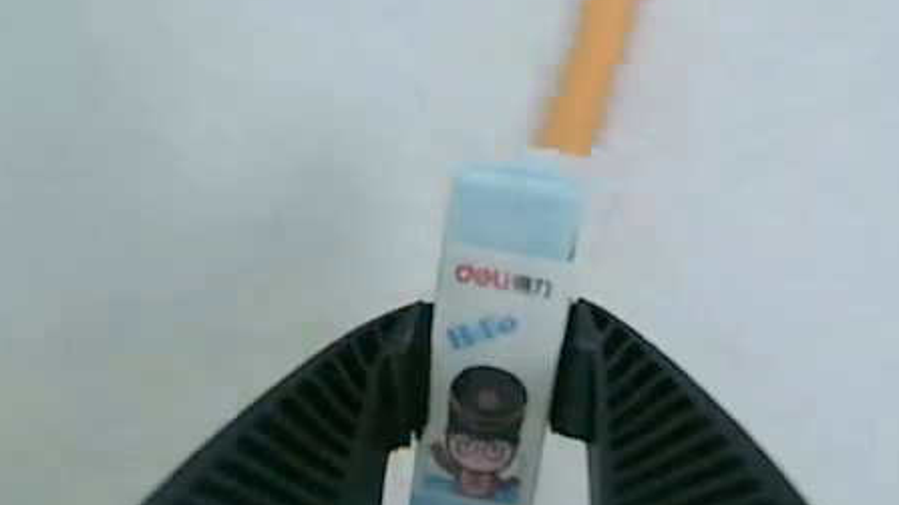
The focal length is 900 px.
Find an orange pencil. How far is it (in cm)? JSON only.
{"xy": [600, 13], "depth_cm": 19.3}
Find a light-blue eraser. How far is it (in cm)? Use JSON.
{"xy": [489, 393], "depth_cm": 13.0}
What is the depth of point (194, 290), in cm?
21.3
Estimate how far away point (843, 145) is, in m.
0.195
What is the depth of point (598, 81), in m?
0.195
